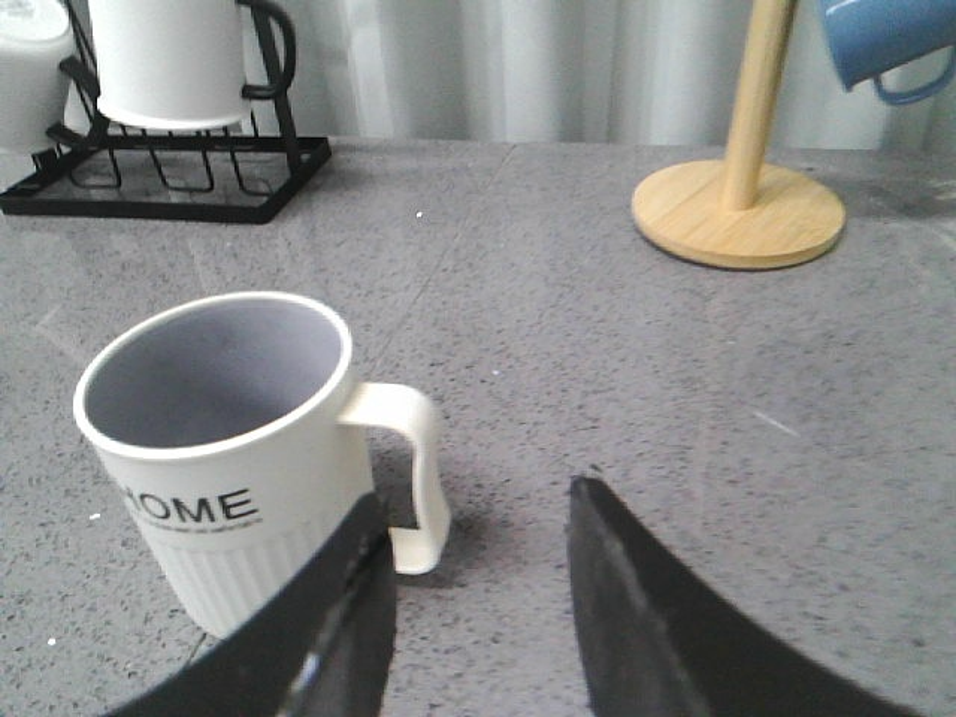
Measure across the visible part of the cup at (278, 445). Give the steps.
True span ≈ 9.1 cm
Endpoints: (121, 495), (427, 399)
Span in pixels = √((427 − 121)² + (495 − 399)²) = 321 px
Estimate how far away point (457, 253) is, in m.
0.465
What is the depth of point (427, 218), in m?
0.507
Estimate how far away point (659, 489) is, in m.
0.297
